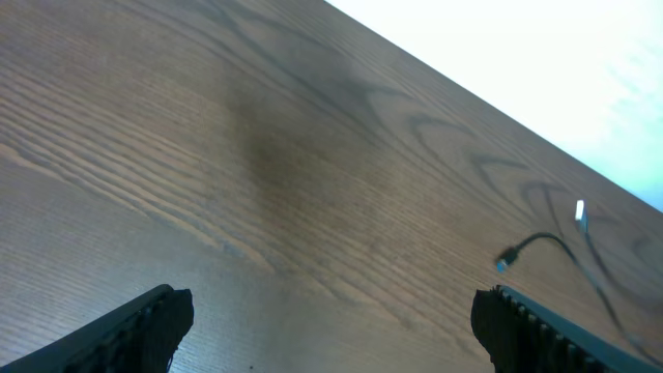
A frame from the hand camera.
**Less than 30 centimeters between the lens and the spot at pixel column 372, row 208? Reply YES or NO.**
NO.

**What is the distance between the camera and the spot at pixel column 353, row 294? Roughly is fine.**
38 centimeters.

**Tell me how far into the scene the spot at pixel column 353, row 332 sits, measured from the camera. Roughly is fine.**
Roughly 37 centimeters.

